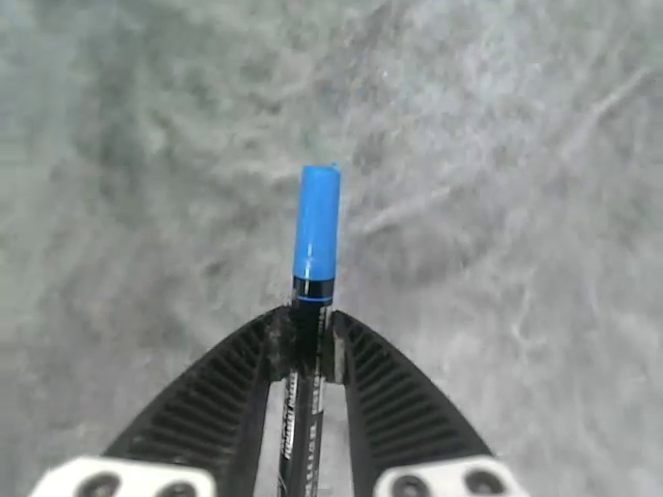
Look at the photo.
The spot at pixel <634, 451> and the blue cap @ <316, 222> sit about 177 mm from each other.
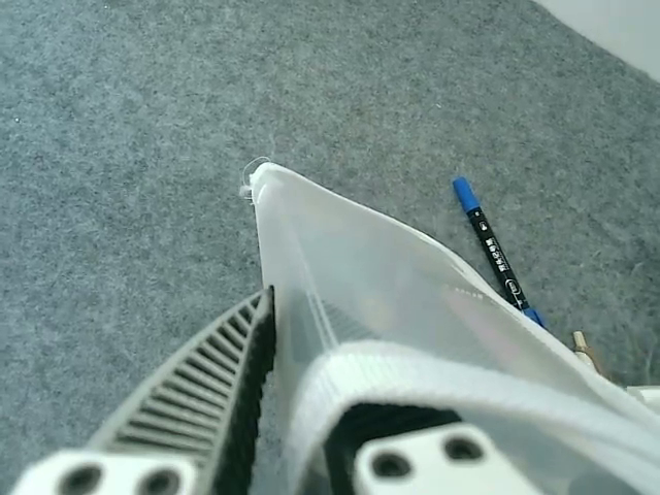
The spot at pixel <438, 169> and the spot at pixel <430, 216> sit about 40 mm from each other.
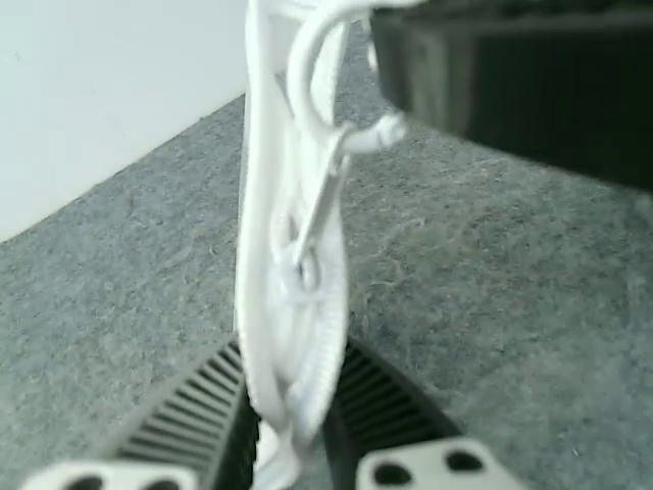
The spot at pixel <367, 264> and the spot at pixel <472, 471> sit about 244 mm from each other.
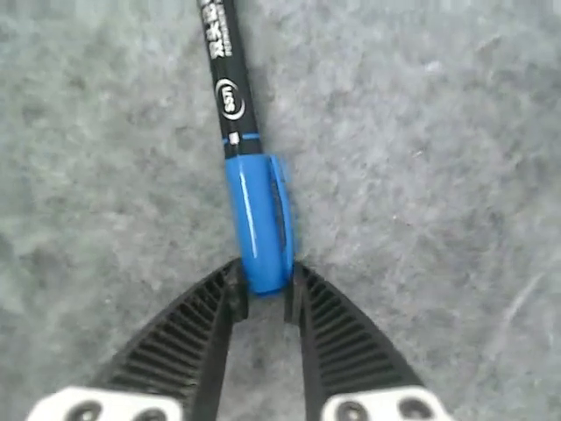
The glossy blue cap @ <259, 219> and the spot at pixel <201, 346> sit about 47 mm from each other.
